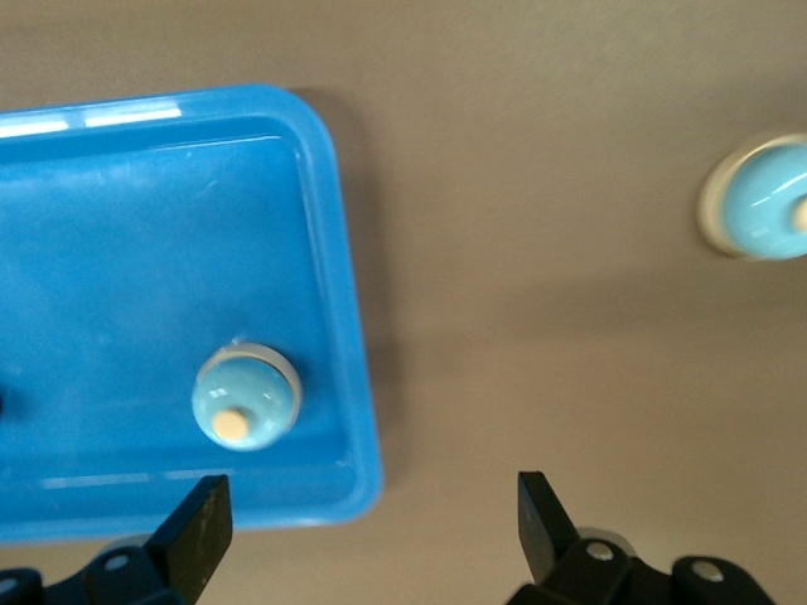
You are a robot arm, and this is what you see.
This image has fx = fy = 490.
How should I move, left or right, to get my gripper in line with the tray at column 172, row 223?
left

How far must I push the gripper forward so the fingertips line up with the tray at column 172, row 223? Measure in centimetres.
12.4 centimetres

